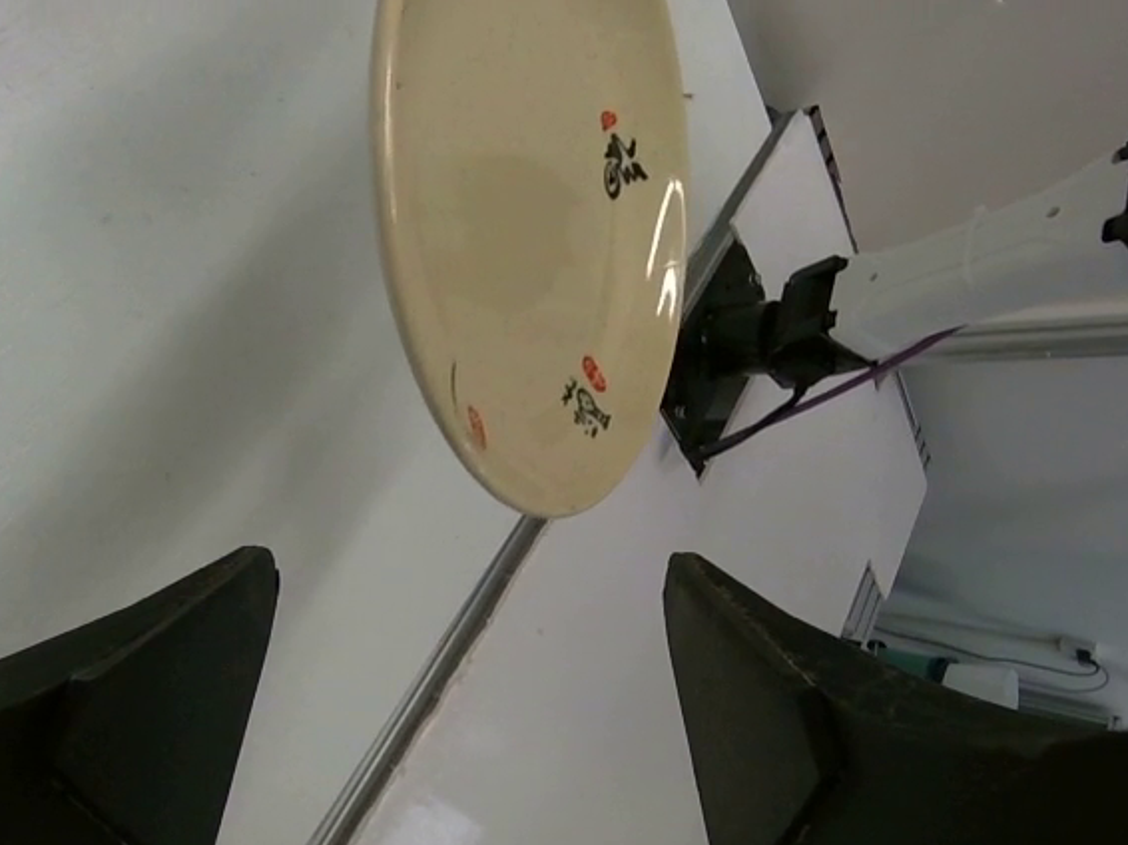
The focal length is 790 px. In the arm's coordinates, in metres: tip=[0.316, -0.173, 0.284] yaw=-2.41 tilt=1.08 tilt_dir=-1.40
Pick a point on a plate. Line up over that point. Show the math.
Plate: pixel (529, 112)
Going straight down, the gripper lands at: (55, 500)
Error right in the picture ≈ 0.047 m
Error up in the picture ≈ 0.108 m
Picture right, in the arm's axes = (cos(yaw), sin(yaw)) = (cos(-2.41), sin(-2.41)) = (-0.744, -0.668)
Picture up, in the arm's axes = (-sin(yaw), cos(yaw)) = (0.668, -0.744)
Move = error right × picture right + error up × picture up = 0.047 × (-0.744, -0.668) + 0.108 × (0.668, -0.744) = (0.037, -0.112) m
Goal = tip + move = (0.316, -0.173) + (0.037, -0.112) = (0.353, -0.285) m
Distance to move = √(0.037² + (-0.112)²) = 0.118 m
Lined up already (within 0.02 m)? 0.118 ≥ 0.02, so no
